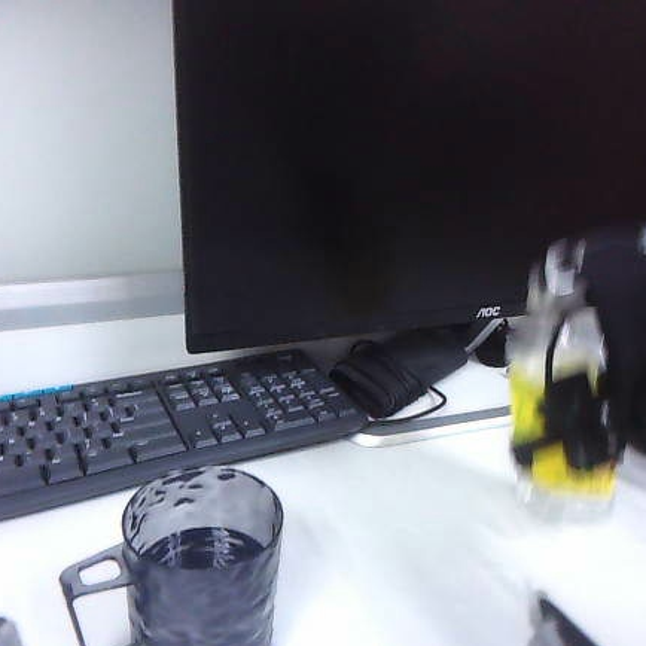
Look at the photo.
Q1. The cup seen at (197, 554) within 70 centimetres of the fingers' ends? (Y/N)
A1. Y

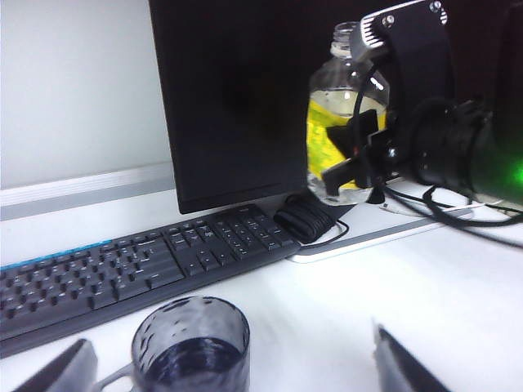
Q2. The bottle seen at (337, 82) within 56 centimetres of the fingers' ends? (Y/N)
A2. Y

